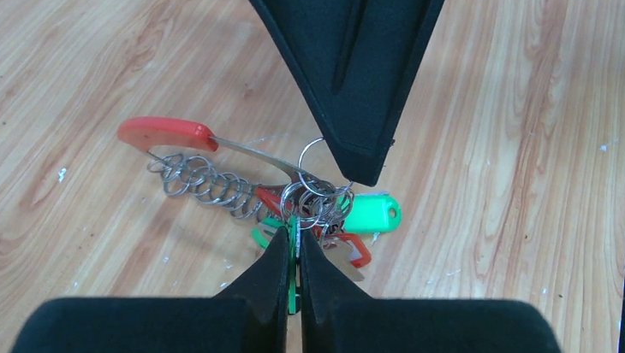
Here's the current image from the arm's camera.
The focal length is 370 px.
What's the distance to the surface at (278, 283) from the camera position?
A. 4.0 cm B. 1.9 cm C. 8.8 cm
C. 8.8 cm

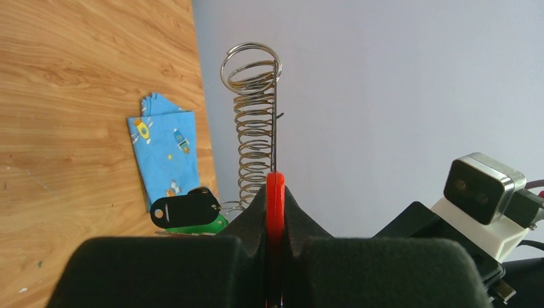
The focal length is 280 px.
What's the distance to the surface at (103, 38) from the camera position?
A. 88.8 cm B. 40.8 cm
B. 40.8 cm

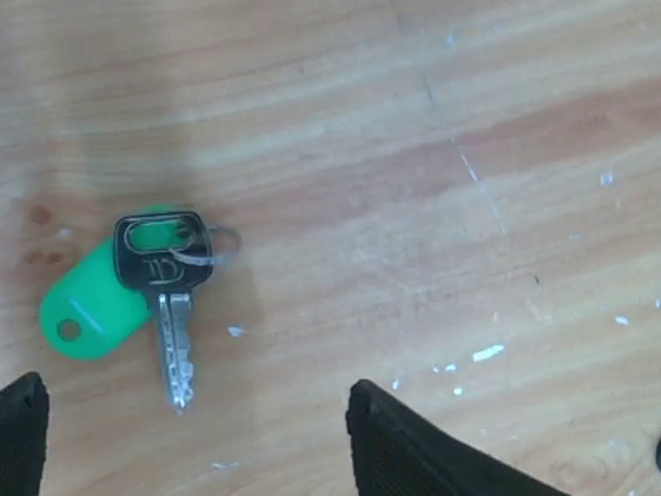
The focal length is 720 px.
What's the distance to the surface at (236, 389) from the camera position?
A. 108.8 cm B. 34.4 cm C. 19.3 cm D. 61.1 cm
C. 19.3 cm

